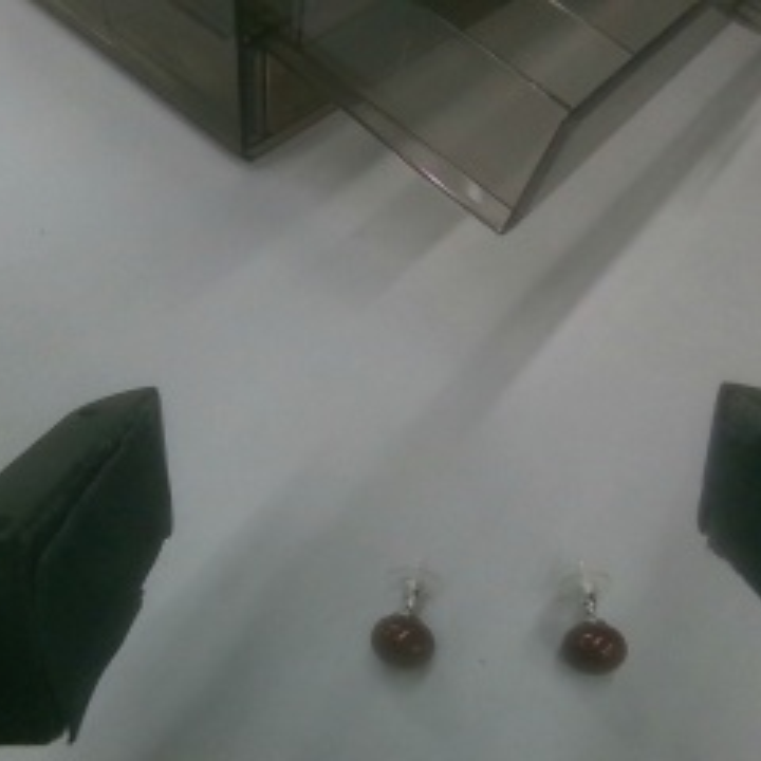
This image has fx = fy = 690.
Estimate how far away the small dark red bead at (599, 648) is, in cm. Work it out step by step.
True size ≈ 1.1 cm
Edges: (562, 648), (626, 648)
Size in the image = 626 − 562 = 64 px
Depth = focal length × true size / size in the image = 690 × 1.1 / 64 = 11.9 cm
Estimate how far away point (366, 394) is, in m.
0.153
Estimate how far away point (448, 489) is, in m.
0.144
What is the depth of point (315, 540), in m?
0.134
